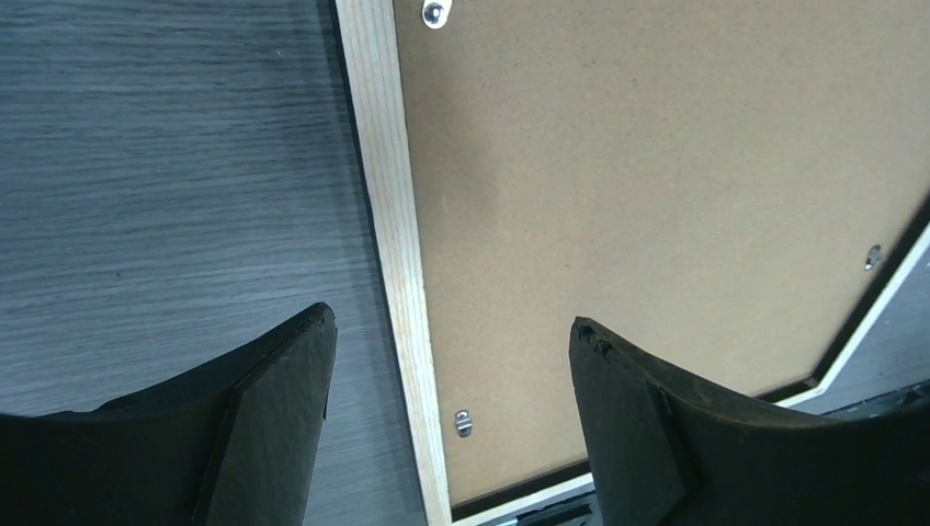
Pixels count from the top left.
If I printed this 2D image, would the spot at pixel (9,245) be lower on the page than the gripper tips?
No.
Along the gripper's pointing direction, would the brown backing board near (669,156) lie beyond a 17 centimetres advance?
No.
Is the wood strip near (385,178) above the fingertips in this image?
Yes.
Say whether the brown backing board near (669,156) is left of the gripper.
No.
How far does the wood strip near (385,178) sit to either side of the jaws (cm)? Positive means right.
-2.2
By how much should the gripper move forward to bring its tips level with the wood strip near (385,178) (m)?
0.036
